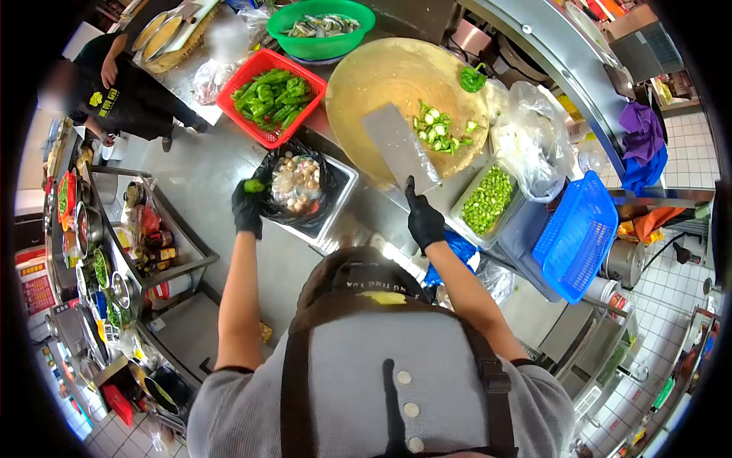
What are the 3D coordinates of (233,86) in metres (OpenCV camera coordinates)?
(-0.429, -0.453, 0.519)

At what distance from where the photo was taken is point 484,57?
0.688 metres

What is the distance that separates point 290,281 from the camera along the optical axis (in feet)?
5.069

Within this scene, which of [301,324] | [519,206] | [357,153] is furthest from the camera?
[519,206]

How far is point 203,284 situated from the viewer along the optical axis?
4.273 ft

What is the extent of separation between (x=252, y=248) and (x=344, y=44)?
2.060 feet

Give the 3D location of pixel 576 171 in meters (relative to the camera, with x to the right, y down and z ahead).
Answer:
(1.013, -0.311, 0.803)

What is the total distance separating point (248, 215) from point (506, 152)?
70.2cm

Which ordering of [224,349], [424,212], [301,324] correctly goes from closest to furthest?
[301,324]
[224,349]
[424,212]

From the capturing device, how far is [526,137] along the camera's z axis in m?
0.538

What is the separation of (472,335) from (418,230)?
0.281 meters

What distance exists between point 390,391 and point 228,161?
1698 mm

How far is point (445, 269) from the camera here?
458 mm

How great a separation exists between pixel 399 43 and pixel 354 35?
142mm

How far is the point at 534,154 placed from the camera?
54.1 centimetres

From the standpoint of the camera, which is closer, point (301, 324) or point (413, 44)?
point (301, 324)

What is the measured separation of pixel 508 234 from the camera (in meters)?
0.665

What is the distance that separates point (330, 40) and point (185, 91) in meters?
0.576

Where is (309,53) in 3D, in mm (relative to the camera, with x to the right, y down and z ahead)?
(-191, -546, 534)

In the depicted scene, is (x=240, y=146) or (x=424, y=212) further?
(x=240, y=146)

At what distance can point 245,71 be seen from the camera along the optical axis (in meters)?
0.508

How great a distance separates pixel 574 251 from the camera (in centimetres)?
68.0
